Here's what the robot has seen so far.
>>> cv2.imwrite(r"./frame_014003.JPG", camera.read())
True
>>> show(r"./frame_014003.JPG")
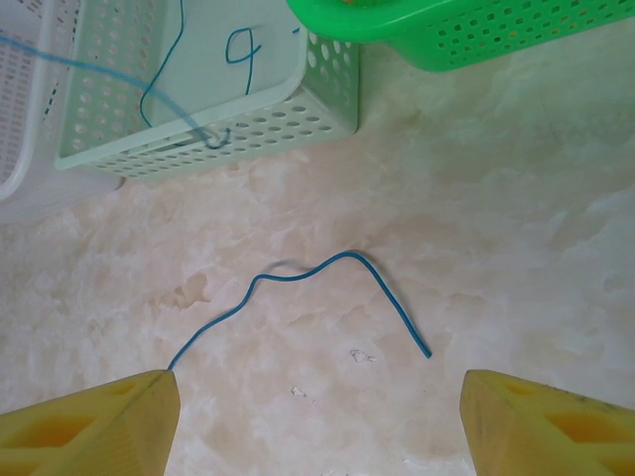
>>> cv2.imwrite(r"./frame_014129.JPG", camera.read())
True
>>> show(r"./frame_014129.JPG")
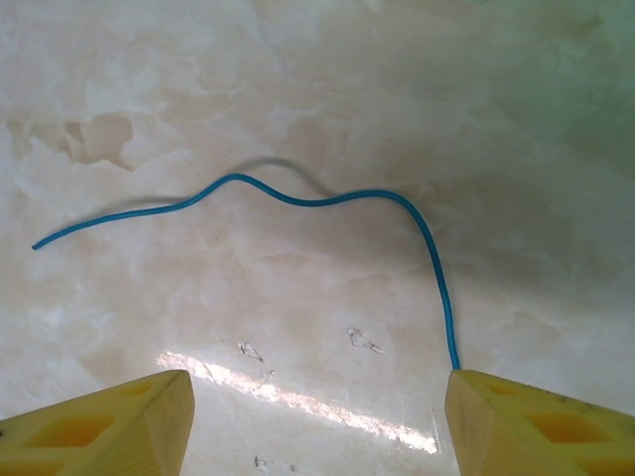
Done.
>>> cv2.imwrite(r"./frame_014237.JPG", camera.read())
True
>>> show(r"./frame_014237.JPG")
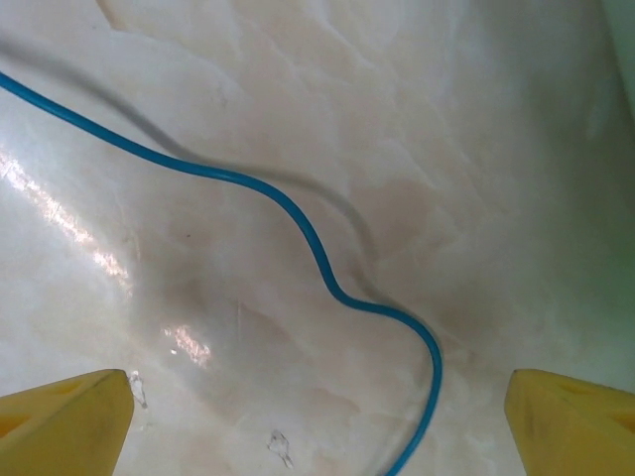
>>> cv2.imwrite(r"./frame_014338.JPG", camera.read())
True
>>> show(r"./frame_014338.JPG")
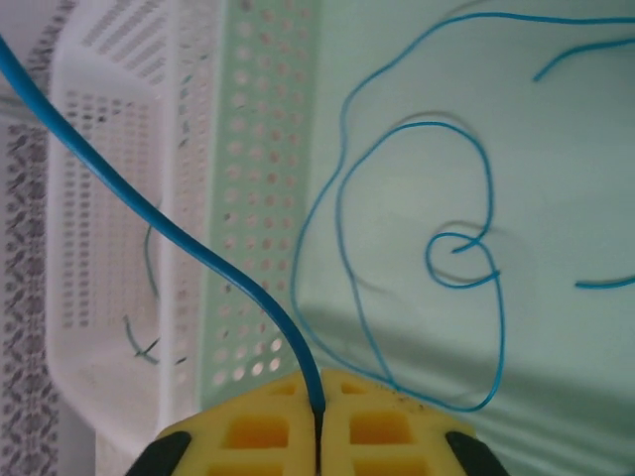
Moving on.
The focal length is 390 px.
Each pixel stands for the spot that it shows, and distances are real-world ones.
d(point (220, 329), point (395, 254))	12 centimeters
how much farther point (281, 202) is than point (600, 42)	10 centimeters
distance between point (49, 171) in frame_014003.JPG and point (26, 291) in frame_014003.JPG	24 centimeters
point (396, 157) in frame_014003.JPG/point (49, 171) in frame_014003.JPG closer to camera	Point (396, 157) in frame_014003.JPG
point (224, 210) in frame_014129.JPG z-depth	18 centimeters
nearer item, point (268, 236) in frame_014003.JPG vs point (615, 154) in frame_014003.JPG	Point (615, 154) in frame_014003.JPG
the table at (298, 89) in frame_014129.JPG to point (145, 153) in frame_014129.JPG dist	8 centimeters
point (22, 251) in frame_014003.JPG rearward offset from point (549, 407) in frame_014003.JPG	44 centimeters
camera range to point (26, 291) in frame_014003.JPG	48 centimeters
